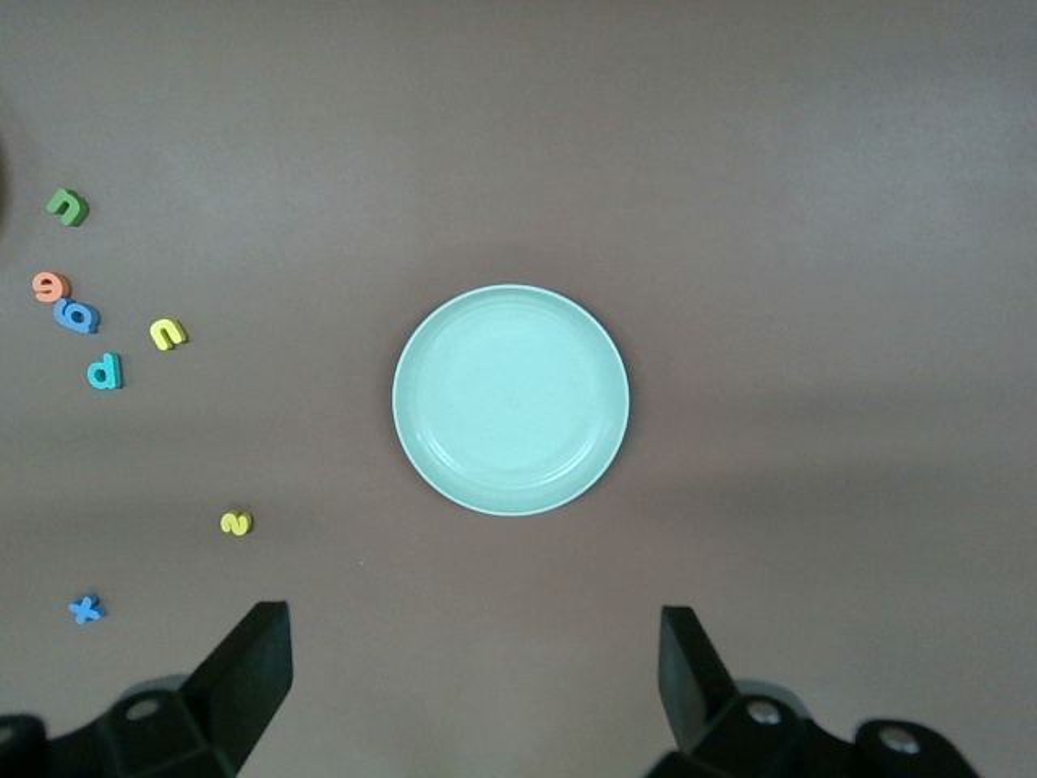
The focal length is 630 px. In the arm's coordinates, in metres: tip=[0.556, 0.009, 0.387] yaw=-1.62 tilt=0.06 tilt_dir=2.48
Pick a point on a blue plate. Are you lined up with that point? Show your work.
Blue plate: at (509, 388)
Where the gripper would land: (520, 388)
Error right in the image ≈ -0.010 m
Error up in the image ≈ 0.000 m
Image right, in the arm's axes = (cos(yaw), sin(yaw)) = (cos(-1.62), sin(-1.62)) = (-0.049, -0.999)
Image up, in the arm's axes = (-sin(yaw), cos(yaw)) = (0.999, -0.049)
Move = error right * image right + error up * image up = -0.010 * (-0.049, -0.999) + 0.000 * (0.999, -0.049) = (0.000, 0.010) m
Goal = tip + move = (0.556, 0.009) + (0.000, 0.010) = (0.556, 0.019) m
Length of the move = sqrt(0.000^2 + 0.010^2) = 0.010 m
Lined up (within 0.02 m)? 0.010 < 0.02, so yes
